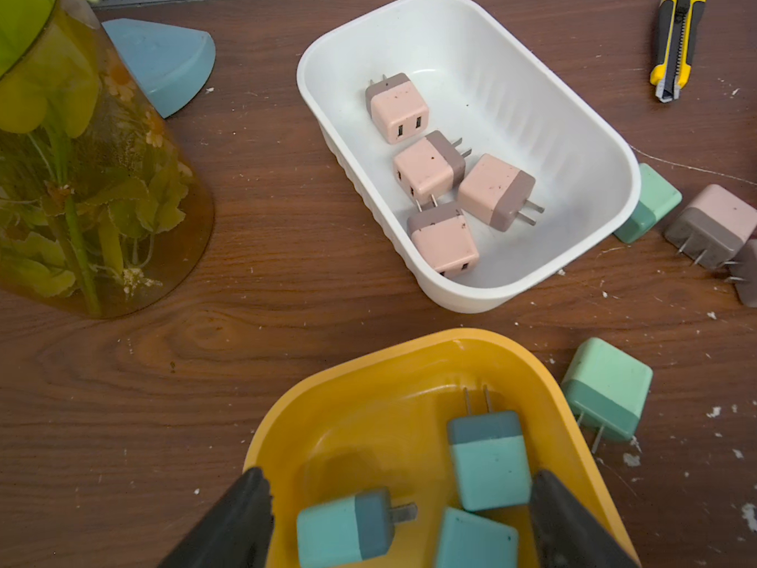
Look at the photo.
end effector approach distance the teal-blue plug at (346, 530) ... 4.4 cm
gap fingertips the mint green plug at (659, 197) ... 28.5 cm
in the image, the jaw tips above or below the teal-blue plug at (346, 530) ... Above
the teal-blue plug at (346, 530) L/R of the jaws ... Left
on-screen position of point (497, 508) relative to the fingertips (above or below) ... Below
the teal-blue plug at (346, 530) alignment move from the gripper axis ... 2.3 cm left, then 9.9 cm down
